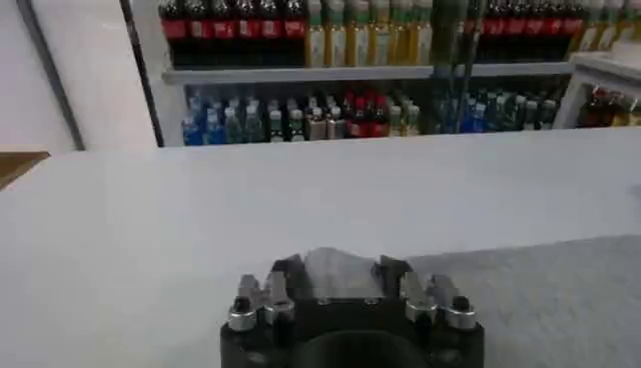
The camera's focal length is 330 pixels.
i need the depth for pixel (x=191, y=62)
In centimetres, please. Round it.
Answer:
102 cm
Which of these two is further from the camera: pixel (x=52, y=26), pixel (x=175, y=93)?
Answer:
Pixel (x=52, y=26)
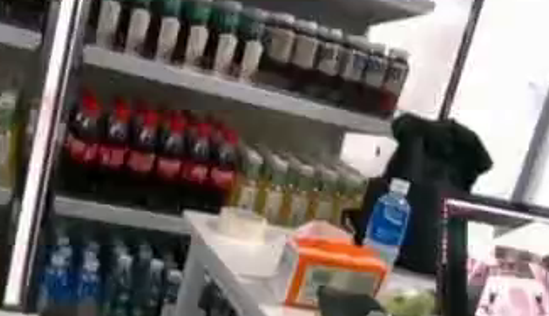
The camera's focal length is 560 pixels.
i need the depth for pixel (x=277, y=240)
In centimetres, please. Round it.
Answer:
120 cm
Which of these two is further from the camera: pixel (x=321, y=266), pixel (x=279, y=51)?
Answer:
Pixel (x=279, y=51)
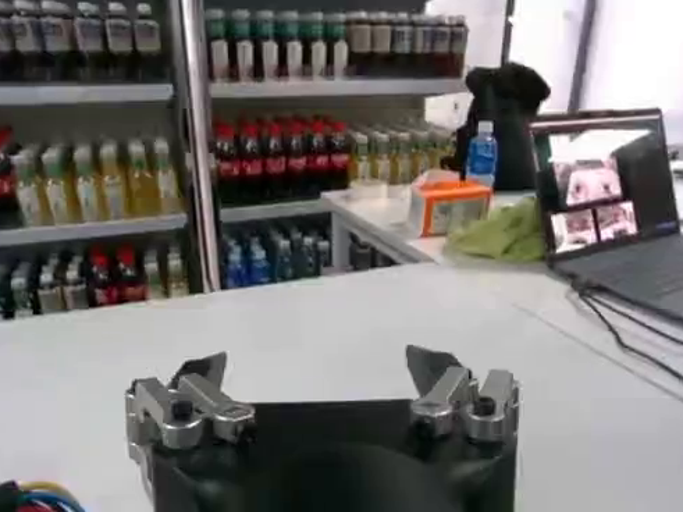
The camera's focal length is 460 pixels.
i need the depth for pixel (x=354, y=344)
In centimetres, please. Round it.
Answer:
53 cm
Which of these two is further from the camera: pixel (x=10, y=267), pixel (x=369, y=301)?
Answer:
Pixel (x=10, y=267)
